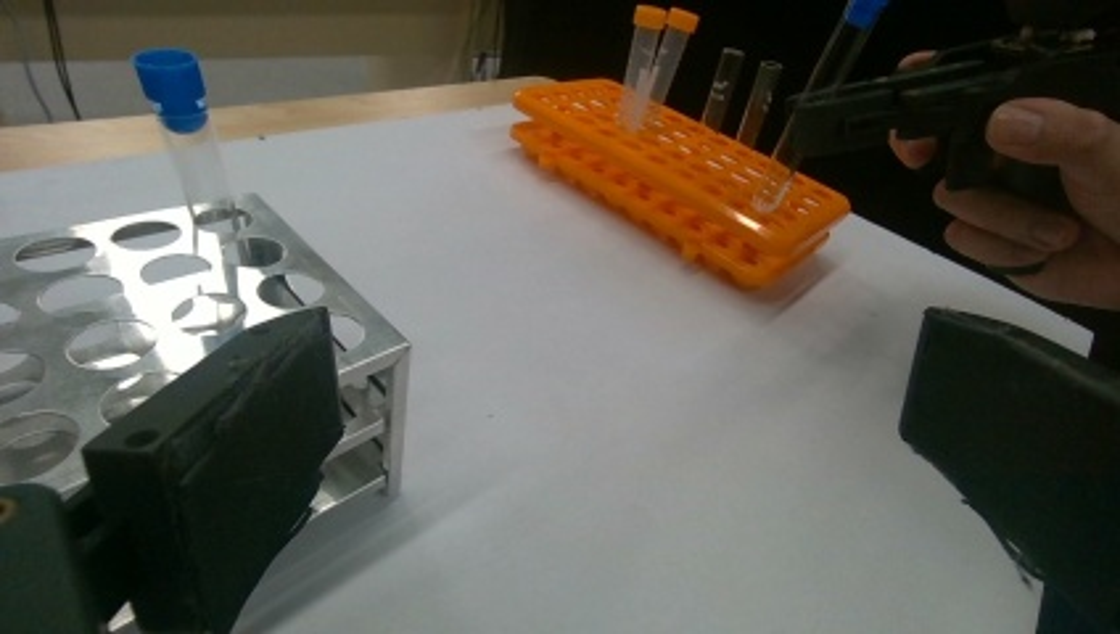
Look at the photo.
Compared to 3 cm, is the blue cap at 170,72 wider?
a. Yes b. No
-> b
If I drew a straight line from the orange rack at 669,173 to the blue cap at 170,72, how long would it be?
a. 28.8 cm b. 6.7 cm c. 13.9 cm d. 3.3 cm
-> a
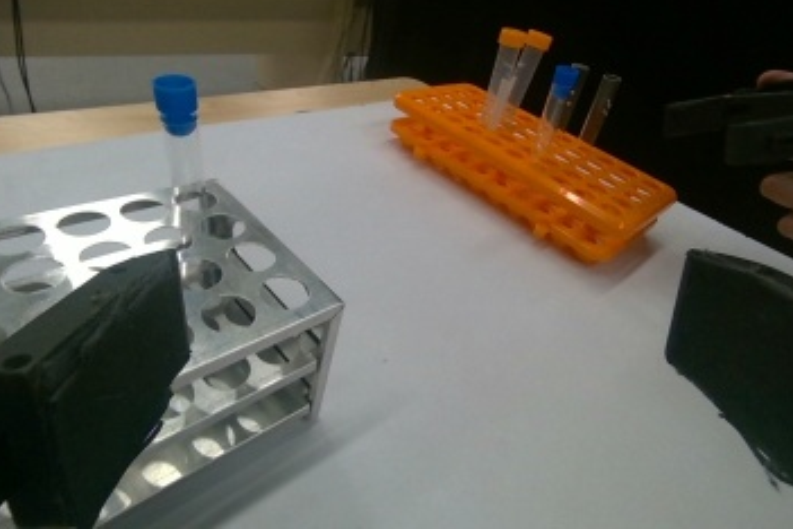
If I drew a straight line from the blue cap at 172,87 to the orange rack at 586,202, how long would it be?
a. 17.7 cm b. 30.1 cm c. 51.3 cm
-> b
